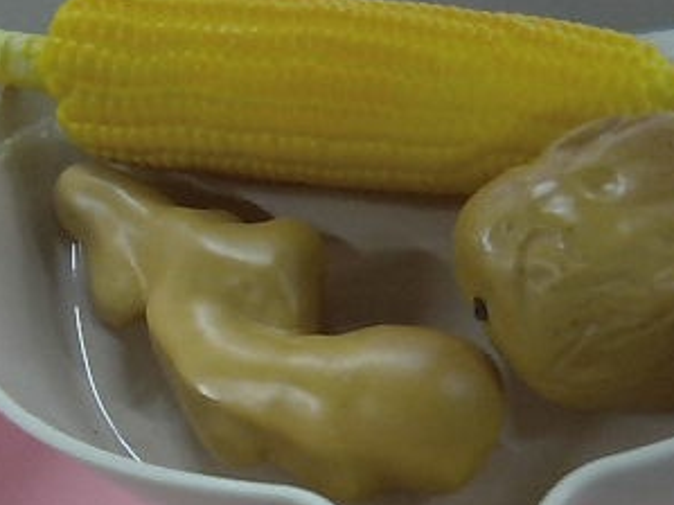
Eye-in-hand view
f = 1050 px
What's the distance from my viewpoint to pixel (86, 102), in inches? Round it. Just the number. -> 9
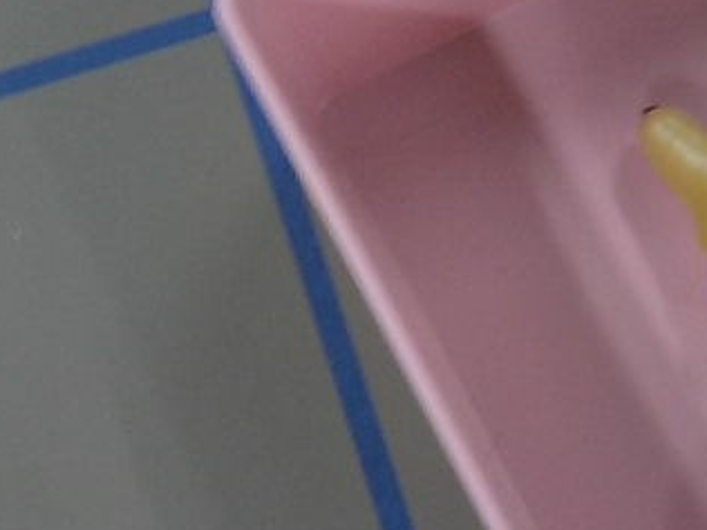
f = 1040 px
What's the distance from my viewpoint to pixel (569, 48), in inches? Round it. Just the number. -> 14
